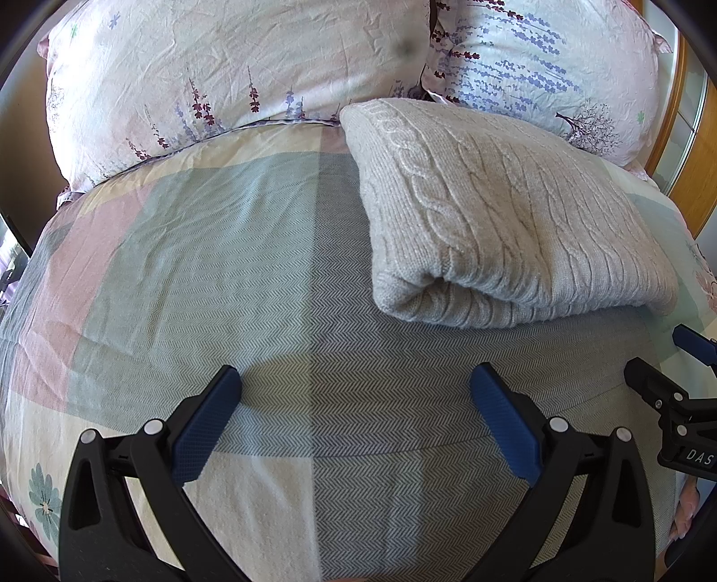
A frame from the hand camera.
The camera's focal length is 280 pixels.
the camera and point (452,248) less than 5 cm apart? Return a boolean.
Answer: false
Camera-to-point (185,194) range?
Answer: I'd estimate 19.0 cm.
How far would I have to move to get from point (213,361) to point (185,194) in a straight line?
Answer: 16.3 cm or so.
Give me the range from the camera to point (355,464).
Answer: Estimated at 8.9 cm.
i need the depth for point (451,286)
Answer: Point (451,286) sits about 10.0 cm away.
